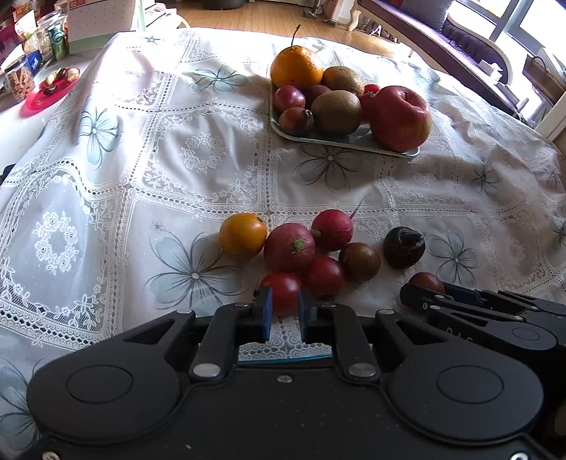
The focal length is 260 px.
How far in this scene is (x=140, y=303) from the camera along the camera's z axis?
0.16 meters

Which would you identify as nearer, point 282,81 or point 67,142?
point 67,142

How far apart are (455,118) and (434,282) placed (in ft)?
1.25

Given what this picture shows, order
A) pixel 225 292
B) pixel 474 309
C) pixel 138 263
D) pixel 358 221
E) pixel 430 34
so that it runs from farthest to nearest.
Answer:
pixel 430 34 → pixel 358 221 → pixel 225 292 → pixel 138 263 → pixel 474 309

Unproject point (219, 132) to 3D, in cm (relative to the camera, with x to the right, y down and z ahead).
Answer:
(-7.0, -10.2, 25.6)

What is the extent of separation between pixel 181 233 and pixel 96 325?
0.10m

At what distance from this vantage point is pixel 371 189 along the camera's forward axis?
0.931ft

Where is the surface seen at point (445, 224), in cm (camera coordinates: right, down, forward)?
(19.1, -0.8, 27.6)

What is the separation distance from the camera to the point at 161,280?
0.577 feet

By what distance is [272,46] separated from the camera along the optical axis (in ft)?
1.31

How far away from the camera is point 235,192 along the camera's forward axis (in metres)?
0.25

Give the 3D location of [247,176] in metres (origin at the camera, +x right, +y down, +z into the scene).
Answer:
(-0.039, -0.055, 0.261)

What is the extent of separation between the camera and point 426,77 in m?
0.57

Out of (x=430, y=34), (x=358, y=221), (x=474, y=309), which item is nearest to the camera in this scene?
(x=474, y=309)

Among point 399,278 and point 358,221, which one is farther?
point 358,221

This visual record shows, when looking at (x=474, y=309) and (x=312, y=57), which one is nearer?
(x=474, y=309)

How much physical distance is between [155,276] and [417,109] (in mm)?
299

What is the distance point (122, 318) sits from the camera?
0.497 feet

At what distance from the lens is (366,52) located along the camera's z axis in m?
1.59

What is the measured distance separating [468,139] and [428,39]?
1250 millimetres

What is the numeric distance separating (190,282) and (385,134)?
25.0cm

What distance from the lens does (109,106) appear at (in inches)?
8.77

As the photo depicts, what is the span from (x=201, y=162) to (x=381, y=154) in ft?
0.67
